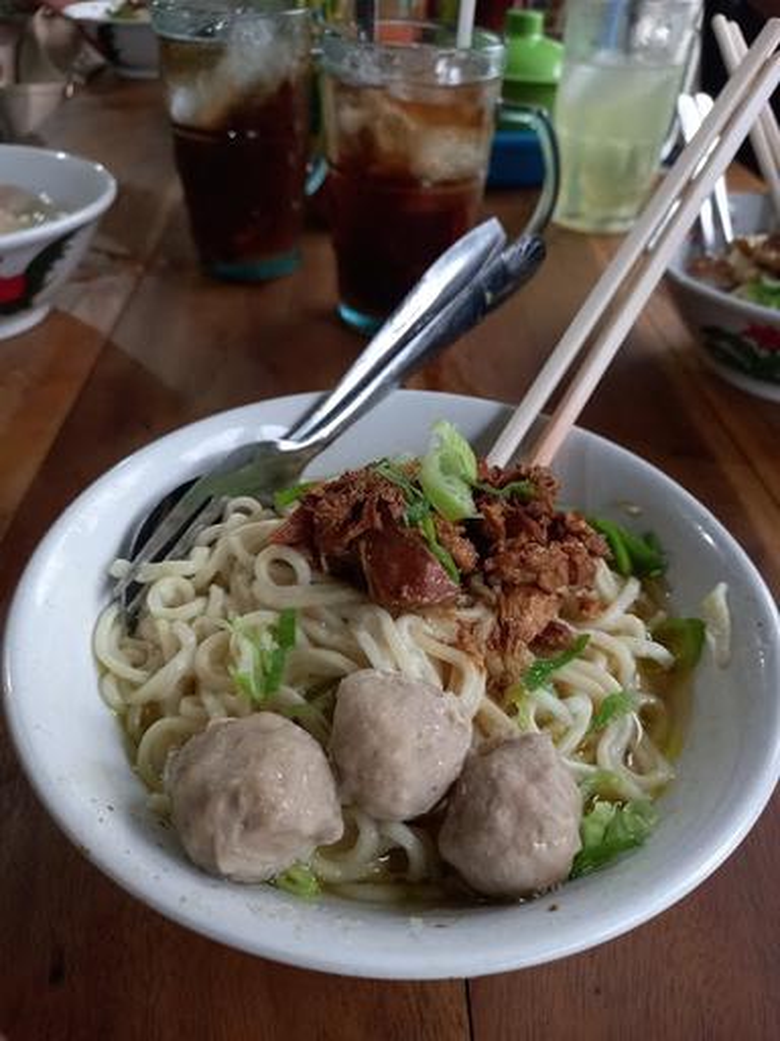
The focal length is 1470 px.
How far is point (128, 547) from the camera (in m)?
0.409
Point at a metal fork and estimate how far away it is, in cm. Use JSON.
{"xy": [354, 391], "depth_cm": 45.8}
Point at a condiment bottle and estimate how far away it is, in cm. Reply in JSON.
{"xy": [531, 59], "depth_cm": 71.0}
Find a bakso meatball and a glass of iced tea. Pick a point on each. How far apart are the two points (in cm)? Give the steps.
Bakso meatball: pixel (252, 798), depth ≈ 32.9 cm
Glass of iced tea: pixel (403, 153), depth ≈ 53.2 cm
Offset in the image plane ≈ 19.8 cm
Depth offset = 53.2 − 32.9 = 20.3 cm
Straight-line distance = √(offset in the image plane² + depth offset²) = √(19.8² + 20.3²) = 28.4 cm
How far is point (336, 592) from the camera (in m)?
0.403
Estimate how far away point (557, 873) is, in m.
0.334
